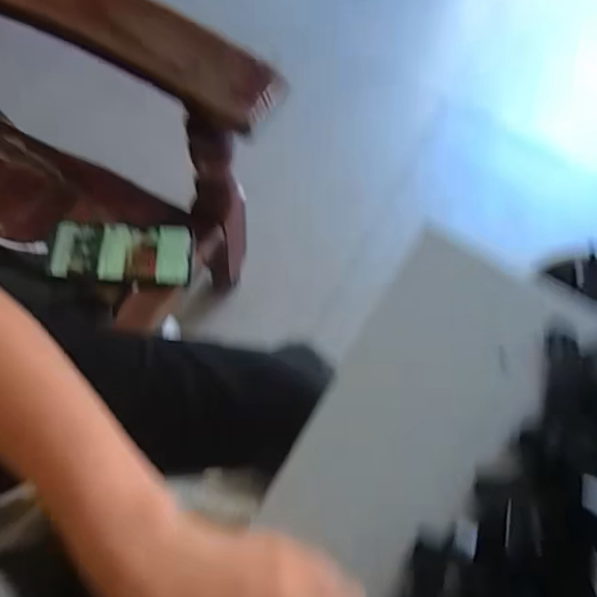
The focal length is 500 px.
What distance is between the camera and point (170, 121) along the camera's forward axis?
103.8 cm

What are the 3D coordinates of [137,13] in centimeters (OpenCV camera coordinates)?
(-15.8, -28.0, 49.5)

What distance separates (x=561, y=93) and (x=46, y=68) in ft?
6.524

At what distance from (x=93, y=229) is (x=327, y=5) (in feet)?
5.852

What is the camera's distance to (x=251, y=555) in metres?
0.243

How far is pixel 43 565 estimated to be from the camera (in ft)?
1.301

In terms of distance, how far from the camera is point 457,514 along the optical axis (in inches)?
11.80

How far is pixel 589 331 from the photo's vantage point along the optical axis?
0.363 m

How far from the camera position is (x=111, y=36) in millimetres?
480

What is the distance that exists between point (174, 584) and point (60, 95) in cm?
102.5

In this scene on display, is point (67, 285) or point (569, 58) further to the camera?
point (569, 58)

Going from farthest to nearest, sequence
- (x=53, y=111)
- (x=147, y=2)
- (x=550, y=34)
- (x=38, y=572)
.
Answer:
(x=550, y=34) > (x=53, y=111) > (x=147, y=2) > (x=38, y=572)

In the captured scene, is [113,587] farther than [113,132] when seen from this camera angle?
No

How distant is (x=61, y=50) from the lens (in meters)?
0.939

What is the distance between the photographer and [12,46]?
92.8cm

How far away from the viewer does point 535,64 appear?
81.59 inches

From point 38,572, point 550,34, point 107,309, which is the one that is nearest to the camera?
point 38,572

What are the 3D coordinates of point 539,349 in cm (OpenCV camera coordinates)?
(17.0, 3.6, 35.4)

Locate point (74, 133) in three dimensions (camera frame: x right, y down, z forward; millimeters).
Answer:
(-467, -345, 1052)

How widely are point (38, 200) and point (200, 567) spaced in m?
0.604

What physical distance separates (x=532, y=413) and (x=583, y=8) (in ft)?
7.808

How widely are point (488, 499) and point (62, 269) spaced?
51.3 centimetres
